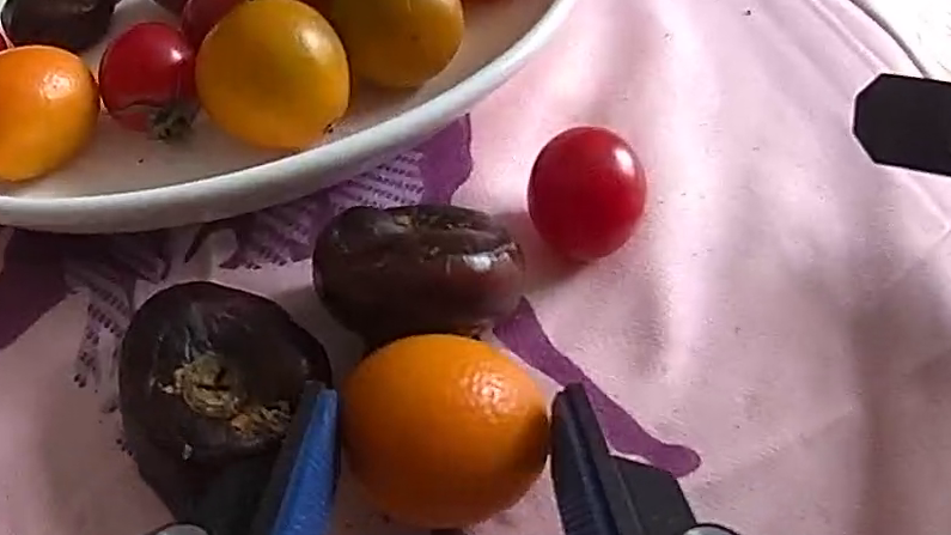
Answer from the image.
In camera-relative terms, what left/right, up/down and forward/back movement carries the small red tomato near (589,180) to the position of the orange near (443,423)? A rough figure will do.
Answer: 33 mm left, 41 mm down, 49 mm back
Is the small red tomato near (589,180) less than 12 mm wide? Return a boolean.
Answer: false
